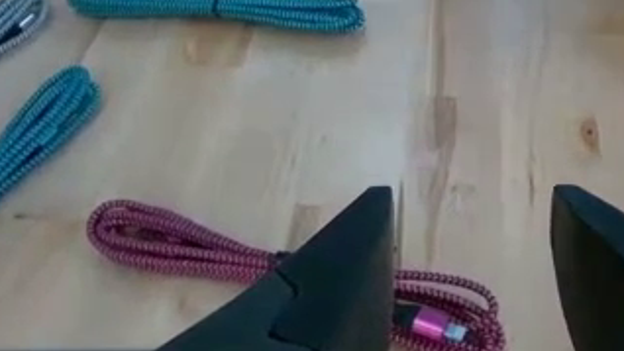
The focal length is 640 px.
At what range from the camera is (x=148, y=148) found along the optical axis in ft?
1.009

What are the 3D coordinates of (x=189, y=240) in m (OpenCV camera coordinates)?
(-0.046, 0.024, 0.263)

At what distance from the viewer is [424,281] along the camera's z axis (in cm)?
23.4

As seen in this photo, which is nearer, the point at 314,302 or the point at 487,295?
the point at 314,302

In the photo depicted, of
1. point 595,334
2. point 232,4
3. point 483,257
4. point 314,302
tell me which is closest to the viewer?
point 314,302

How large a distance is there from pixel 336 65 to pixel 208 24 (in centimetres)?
8.0

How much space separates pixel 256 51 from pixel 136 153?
7.8cm

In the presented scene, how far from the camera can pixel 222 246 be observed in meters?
0.256

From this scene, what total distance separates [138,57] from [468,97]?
0.564 feet

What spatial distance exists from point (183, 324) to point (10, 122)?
0.139m

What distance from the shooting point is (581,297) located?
3.66 inches

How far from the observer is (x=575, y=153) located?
26.4 cm

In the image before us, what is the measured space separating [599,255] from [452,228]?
0.173 metres

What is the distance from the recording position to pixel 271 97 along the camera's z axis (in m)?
0.314

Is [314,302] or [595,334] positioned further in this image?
[595,334]

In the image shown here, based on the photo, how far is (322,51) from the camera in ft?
1.076

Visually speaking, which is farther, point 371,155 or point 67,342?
point 371,155

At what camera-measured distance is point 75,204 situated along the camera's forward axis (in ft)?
0.967

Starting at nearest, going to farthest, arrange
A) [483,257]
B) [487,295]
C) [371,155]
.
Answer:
[487,295]
[483,257]
[371,155]

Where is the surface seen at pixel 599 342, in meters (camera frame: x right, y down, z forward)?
(0.041, 0.024, 0.088)

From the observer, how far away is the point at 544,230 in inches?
9.71

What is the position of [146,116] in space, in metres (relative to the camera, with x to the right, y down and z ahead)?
(-0.077, -0.029, 0.320)

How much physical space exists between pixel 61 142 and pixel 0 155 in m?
0.024
